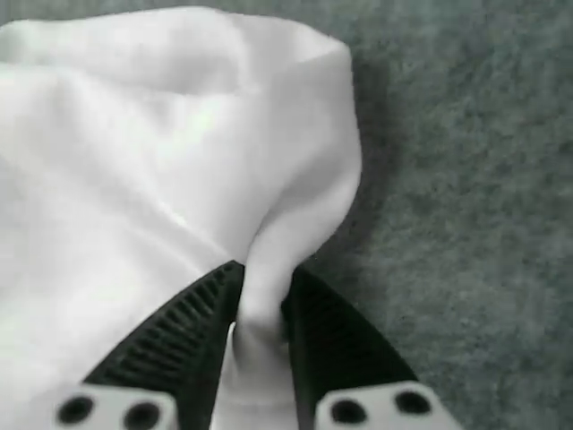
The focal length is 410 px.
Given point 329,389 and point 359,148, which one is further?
point 359,148

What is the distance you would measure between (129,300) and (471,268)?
0.371ft

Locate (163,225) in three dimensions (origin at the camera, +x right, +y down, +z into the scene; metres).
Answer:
(-0.038, 0.005, 0.131)

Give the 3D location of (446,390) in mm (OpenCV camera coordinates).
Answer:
(54, 59, 134)

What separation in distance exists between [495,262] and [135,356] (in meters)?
0.10

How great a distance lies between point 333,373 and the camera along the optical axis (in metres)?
0.09

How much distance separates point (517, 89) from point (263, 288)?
8.7 centimetres

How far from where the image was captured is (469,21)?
10.5cm

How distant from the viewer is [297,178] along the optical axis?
11.7 cm

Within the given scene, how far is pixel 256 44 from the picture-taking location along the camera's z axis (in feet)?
0.36

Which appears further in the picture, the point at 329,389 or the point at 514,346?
the point at 514,346

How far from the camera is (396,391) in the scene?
7.8 centimetres

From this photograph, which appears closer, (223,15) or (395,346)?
(223,15)

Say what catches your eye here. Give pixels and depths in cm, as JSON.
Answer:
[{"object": "soft white shirt", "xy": [135, 161], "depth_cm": 12.5}]

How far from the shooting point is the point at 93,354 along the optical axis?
0.15 meters

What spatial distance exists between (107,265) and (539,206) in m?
0.14

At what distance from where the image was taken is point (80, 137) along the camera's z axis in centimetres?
12.6

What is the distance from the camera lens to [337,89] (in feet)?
0.36
